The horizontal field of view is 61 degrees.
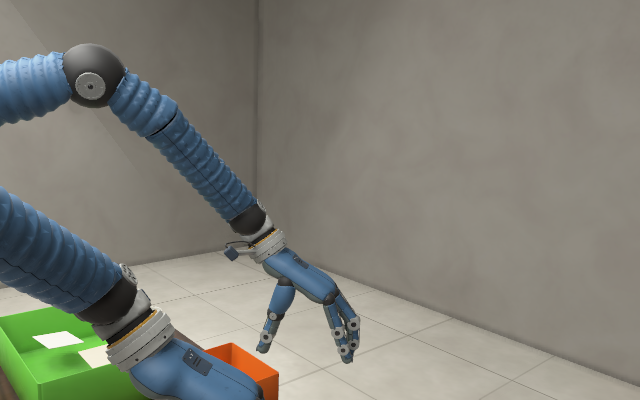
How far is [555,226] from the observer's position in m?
2.619

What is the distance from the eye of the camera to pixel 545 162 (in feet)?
8.620

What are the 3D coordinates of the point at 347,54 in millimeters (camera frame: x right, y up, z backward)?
(181, 959, -3578)

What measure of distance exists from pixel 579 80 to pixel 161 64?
2.701 meters

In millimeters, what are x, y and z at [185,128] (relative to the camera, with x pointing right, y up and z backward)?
(-249, 133, -1006)

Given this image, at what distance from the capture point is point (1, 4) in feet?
10.326

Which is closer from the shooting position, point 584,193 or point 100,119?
point 584,193

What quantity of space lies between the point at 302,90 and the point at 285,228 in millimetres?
1079

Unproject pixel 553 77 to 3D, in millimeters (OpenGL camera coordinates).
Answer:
(1102, 578, -2560)

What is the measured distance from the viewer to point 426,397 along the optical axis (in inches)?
88.89

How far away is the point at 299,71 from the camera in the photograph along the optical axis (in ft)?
13.014

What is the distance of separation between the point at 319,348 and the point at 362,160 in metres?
1.357

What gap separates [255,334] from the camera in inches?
111.05

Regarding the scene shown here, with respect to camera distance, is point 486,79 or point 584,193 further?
point 486,79

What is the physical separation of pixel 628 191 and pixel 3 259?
8.082 ft

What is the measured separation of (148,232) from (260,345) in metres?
2.993

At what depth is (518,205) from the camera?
2755 millimetres

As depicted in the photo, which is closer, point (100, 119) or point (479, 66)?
point (479, 66)

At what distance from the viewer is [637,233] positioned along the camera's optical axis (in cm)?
234.6

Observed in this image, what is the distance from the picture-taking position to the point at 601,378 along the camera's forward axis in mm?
2465

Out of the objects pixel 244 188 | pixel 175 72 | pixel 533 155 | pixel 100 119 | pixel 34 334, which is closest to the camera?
pixel 244 188

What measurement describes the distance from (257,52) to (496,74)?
2.157m

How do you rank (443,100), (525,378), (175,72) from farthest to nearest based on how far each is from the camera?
(175,72) > (443,100) > (525,378)
